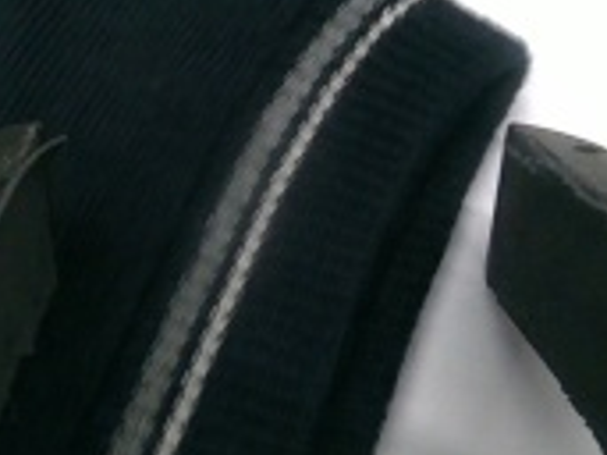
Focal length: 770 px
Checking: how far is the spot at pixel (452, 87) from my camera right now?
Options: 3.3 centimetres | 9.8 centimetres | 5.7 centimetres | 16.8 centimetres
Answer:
9.8 centimetres
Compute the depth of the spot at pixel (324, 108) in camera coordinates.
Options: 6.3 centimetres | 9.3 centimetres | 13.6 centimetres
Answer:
9.3 centimetres
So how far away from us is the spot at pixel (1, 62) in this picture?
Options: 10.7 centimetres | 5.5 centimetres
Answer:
10.7 centimetres
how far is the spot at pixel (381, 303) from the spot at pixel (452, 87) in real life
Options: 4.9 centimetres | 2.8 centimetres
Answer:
2.8 centimetres
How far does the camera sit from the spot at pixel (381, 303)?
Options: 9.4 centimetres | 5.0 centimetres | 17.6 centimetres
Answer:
9.4 centimetres
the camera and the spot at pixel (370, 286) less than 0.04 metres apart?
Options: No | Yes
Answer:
No
